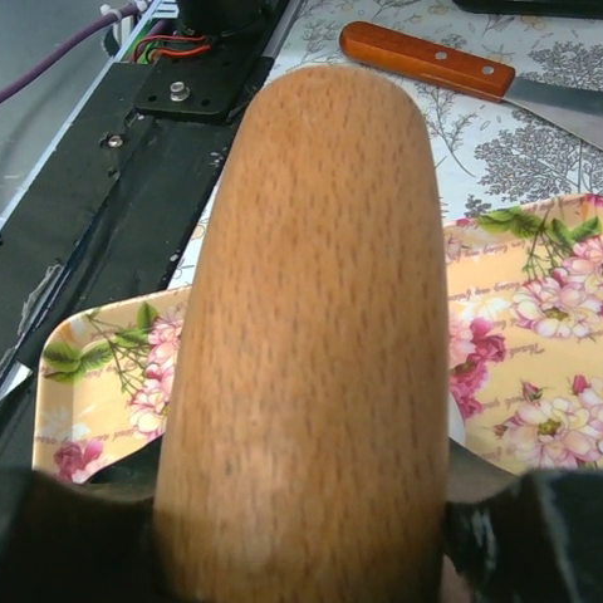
Q1. Width across the wooden handle located at <378, 47>, please. Answer in millimetres. No need to be exact.
A1. The wooden handle located at <378, 47> is roughly 25 millimetres across.

Q2. How big is the wooden handle located at <378, 47> along its longest side, in millimetres? No need to be exact.
A2. The span of the wooden handle located at <378, 47> along its longest direction is 113 millimetres.

